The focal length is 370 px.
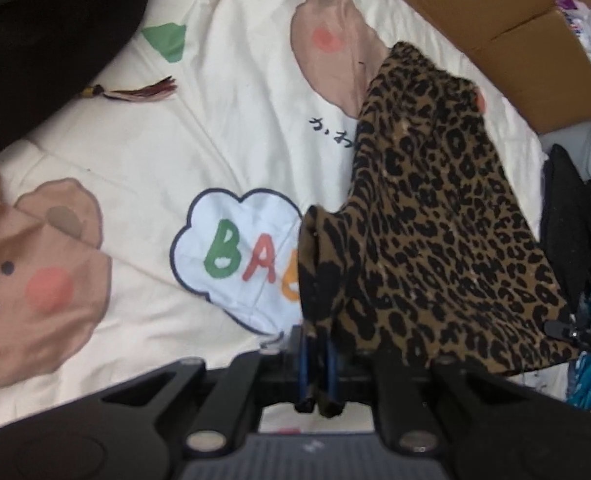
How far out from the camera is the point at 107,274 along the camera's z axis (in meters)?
0.232

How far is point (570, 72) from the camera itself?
0.443 meters

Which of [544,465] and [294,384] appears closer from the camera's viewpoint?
[544,465]

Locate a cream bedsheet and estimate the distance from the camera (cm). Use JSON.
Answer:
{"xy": [180, 160], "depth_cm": 27.2}

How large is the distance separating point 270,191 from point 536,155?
21.21 inches

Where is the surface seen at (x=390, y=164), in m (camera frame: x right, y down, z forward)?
(0.095, -0.077, 0.351)

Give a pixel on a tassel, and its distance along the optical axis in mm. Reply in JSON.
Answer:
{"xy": [140, 91], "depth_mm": 257}

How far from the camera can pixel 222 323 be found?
10.44 inches

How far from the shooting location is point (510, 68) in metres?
0.515

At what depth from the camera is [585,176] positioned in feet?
1.968

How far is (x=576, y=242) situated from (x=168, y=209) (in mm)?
714

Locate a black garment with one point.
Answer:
(13, 4)

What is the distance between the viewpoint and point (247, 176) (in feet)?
0.979

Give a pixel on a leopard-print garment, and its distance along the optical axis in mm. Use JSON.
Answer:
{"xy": [433, 218], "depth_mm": 357}

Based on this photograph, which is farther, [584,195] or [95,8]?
[584,195]

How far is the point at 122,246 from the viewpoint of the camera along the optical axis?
243mm

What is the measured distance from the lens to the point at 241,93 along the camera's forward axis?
11.96 inches

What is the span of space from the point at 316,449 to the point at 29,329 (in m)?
0.236

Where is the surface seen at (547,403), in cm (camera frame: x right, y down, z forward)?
(5.4, 3.5, 5.8)

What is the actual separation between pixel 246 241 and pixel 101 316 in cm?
12.8

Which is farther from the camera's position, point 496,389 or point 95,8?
point 95,8
